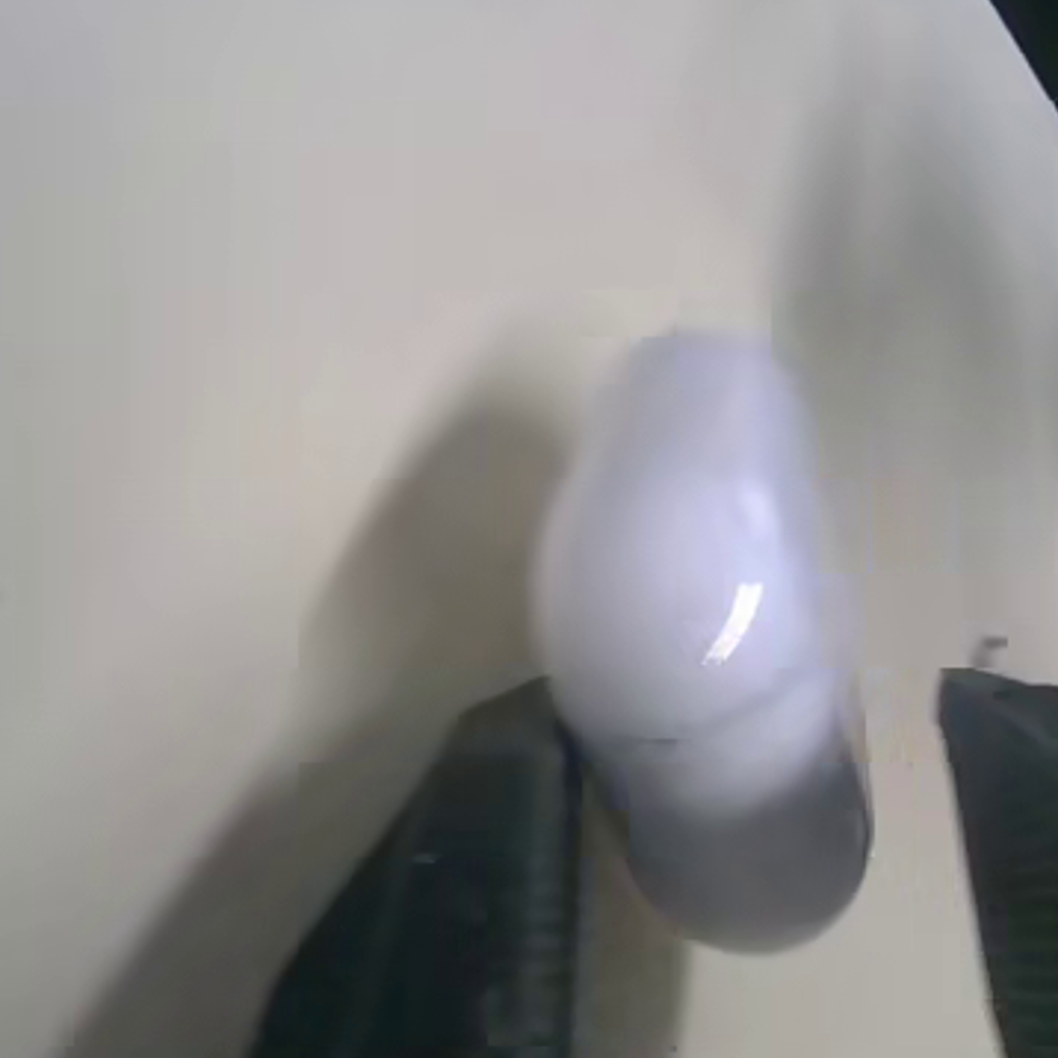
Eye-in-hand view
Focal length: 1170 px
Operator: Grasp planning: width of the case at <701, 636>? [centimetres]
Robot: 2
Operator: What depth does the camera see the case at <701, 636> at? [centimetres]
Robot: 7
